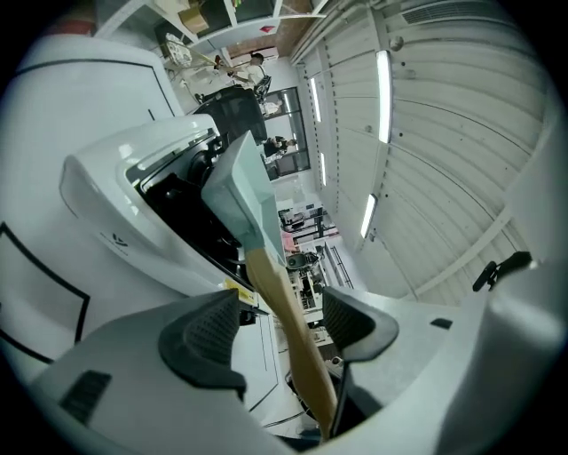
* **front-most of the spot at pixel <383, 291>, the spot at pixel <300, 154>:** spot at pixel <383, 291>
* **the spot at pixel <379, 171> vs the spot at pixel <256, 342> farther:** spot at pixel <379, 171>
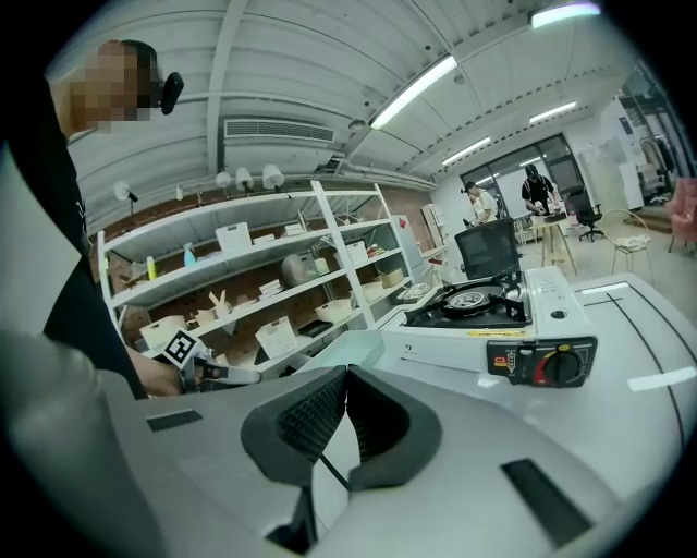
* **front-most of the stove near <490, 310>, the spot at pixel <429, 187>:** stove near <490, 310>
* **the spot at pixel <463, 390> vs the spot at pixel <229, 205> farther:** spot at pixel <229, 205>
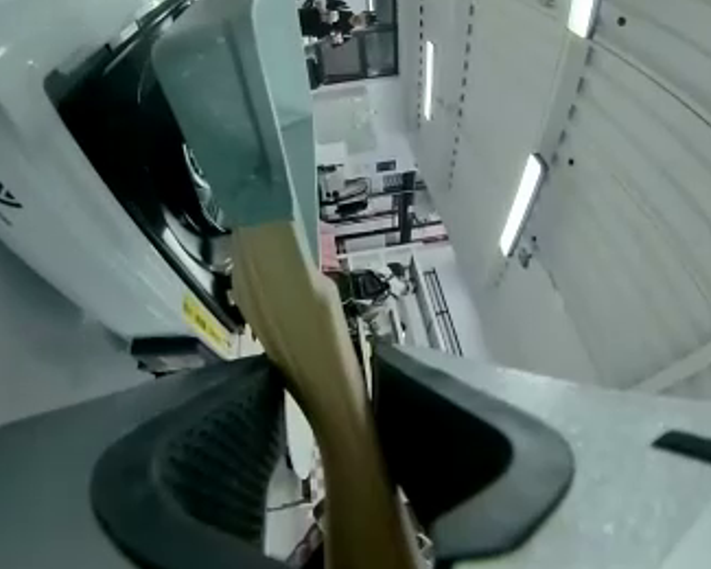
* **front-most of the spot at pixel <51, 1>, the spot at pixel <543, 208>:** spot at pixel <51, 1>
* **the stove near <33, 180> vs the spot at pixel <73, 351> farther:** spot at pixel <73, 351>
